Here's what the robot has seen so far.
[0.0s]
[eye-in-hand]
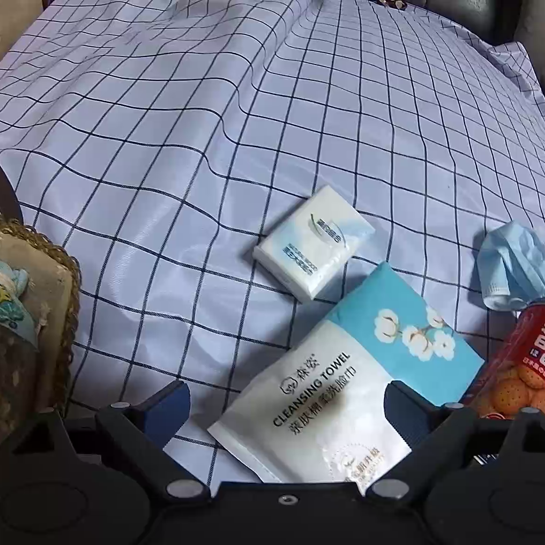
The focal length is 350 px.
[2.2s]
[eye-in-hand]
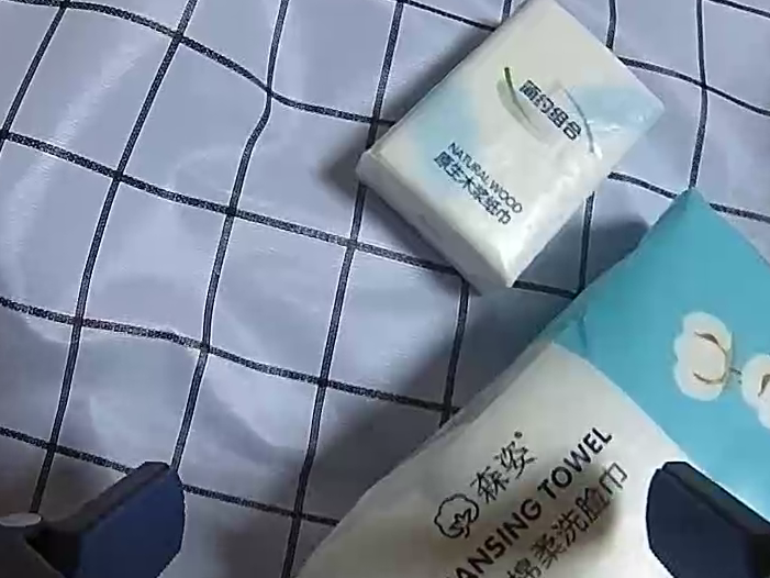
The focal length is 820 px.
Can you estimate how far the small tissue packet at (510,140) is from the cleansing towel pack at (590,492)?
Straight line: 9.4cm.
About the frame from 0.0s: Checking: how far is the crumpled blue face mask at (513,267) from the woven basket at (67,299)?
Looks like 32.2cm.
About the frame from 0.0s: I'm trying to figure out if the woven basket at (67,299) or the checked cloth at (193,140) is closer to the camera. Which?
The woven basket is in front.
